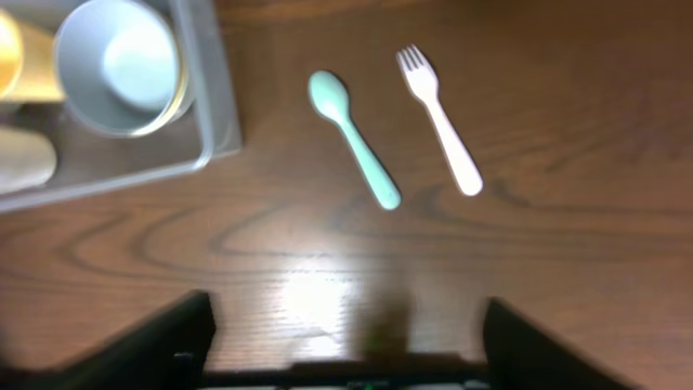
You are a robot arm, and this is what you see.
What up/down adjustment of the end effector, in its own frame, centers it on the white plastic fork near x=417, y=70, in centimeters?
3.8 cm up.

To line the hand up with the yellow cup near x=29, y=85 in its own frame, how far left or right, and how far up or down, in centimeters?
28.0 cm left, 3.1 cm up.

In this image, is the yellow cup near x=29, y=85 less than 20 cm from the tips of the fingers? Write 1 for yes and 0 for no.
0

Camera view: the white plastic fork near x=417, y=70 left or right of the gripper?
Right.

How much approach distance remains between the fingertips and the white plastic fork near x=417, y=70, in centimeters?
Approx. 28.9 cm.

